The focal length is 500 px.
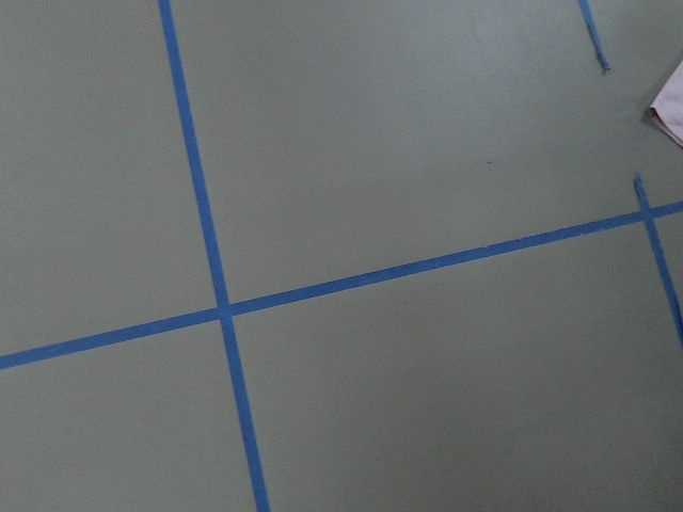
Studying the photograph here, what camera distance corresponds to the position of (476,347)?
435 millimetres

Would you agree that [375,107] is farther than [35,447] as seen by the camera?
Yes

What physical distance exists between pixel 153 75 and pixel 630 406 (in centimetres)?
51.5

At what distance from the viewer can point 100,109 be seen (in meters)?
0.42

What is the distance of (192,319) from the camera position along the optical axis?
0.41 metres

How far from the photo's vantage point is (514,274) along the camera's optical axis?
44.9 cm

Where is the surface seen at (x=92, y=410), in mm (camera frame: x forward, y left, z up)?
(388, 196, -119)

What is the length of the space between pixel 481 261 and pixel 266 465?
253 millimetres

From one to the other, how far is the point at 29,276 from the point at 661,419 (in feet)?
1.83

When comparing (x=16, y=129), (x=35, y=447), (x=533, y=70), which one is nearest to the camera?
(x=35, y=447)

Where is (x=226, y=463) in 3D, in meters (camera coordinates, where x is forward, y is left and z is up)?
(0.396, 0.092, -0.163)

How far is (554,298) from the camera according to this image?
1.478 ft

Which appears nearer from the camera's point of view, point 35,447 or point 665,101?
point 35,447

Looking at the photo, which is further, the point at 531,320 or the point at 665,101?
the point at 665,101

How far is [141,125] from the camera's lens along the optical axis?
423mm

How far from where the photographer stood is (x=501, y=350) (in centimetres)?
43.8

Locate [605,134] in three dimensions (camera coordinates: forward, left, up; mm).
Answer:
(480, -255, 120)

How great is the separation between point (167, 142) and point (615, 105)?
0.43 m

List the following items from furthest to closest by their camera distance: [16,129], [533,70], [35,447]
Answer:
[533,70] > [16,129] > [35,447]

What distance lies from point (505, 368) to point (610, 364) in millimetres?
101

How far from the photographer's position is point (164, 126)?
0.43 meters

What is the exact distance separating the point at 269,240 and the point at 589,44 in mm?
372

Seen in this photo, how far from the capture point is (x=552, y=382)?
43.9 centimetres
